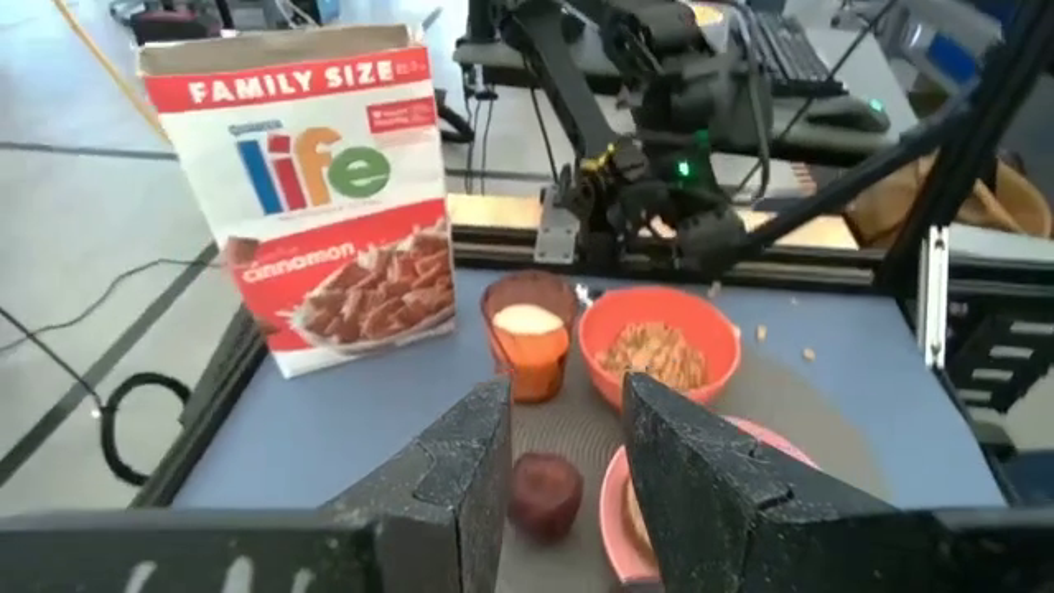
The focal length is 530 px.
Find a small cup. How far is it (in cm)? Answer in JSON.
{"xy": [531, 336], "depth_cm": 46.0}
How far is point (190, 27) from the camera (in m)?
3.115
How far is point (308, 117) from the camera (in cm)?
39.1
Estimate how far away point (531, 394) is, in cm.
51.8
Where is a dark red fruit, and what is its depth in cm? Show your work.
Location: (544, 491)
Endpoints: (542, 542), (550, 454)
Apparent span = sqrt((550 - 542)^2 + (542 - 454)^2) = 88 px
True span: about 6.6 cm
Depth = focal length * true span / apparent span = 530 * 6.6 / 88 = 39.8 cm
